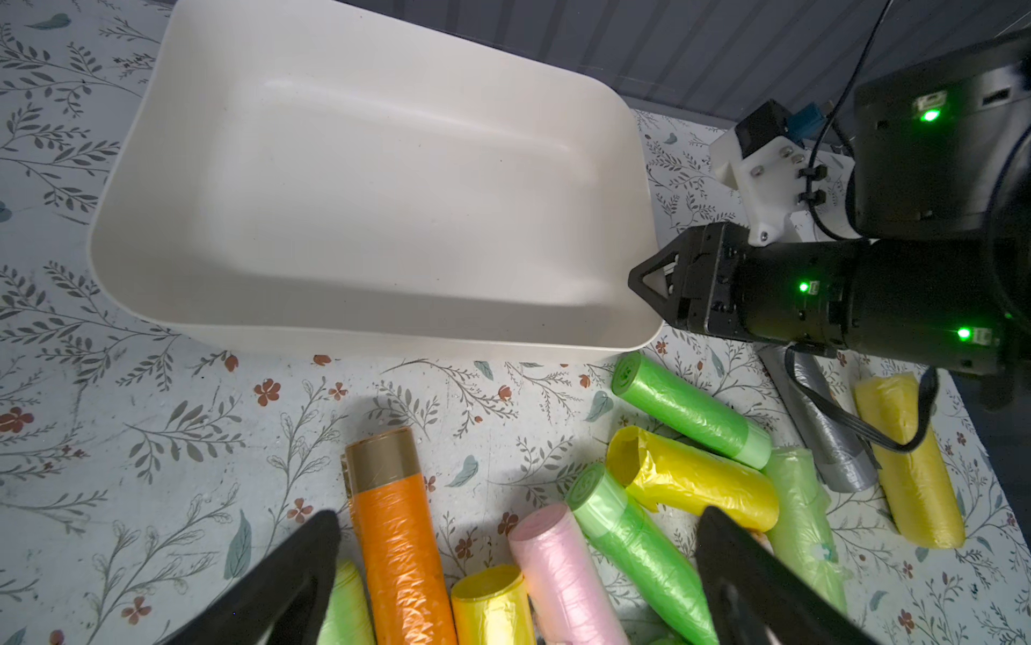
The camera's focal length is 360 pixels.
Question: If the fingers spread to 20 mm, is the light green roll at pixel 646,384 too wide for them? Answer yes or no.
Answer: Yes

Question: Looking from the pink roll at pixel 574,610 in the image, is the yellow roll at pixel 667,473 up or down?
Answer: Up

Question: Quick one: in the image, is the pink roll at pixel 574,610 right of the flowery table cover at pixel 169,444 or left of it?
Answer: Right

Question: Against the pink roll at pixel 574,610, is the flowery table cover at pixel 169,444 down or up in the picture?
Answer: Up

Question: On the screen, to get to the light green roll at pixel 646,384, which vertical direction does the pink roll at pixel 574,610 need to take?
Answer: Up

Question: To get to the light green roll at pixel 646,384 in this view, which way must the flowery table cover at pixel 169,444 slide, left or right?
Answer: Right

